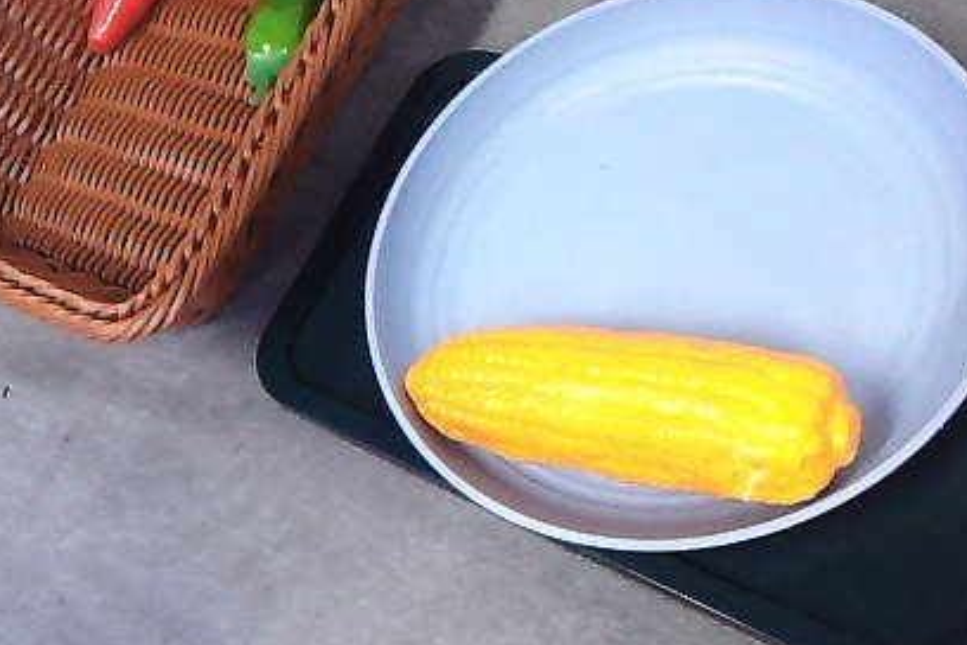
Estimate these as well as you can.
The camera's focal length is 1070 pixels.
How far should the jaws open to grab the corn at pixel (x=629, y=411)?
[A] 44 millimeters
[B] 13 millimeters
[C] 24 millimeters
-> [A] 44 millimeters
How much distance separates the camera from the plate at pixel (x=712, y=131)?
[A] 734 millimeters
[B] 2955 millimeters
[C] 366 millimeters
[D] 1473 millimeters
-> [C] 366 millimeters
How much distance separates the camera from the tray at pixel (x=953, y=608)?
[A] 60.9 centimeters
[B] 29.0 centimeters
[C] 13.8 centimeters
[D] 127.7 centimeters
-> [B] 29.0 centimeters
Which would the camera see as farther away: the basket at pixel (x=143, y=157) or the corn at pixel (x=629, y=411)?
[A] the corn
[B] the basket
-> [B] the basket
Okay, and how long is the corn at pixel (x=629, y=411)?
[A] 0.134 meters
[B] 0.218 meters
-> [A] 0.134 meters
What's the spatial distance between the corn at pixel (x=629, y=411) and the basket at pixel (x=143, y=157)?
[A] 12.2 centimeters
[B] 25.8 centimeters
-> [B] 25.8 centimeters
